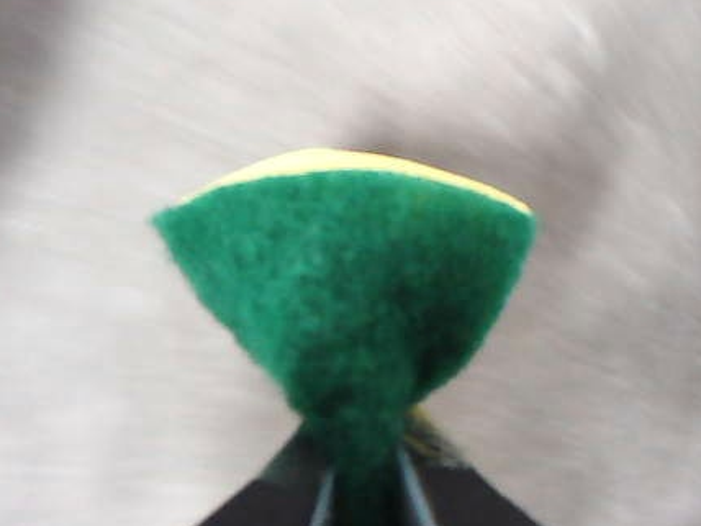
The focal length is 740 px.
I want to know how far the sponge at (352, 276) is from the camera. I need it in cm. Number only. 11
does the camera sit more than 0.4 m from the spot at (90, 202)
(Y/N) N.
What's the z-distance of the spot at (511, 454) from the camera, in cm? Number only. 16
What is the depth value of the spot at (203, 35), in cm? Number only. 18
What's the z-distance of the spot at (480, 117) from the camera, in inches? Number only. 7
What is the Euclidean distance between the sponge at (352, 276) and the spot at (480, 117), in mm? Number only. 74
